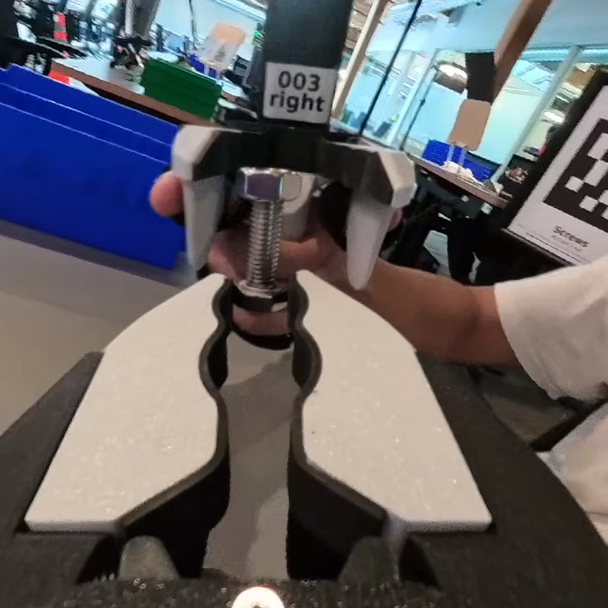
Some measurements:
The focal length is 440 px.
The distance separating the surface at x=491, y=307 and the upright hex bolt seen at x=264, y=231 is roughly 39.0 cm.
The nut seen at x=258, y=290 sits 13.3 cm from the camera.
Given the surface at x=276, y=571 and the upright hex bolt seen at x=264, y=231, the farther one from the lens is the surface at x=276, y=571.
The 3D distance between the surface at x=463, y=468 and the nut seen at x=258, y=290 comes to 7.8 cm.
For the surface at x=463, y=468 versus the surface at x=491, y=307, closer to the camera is the surface at x=463, y=468.
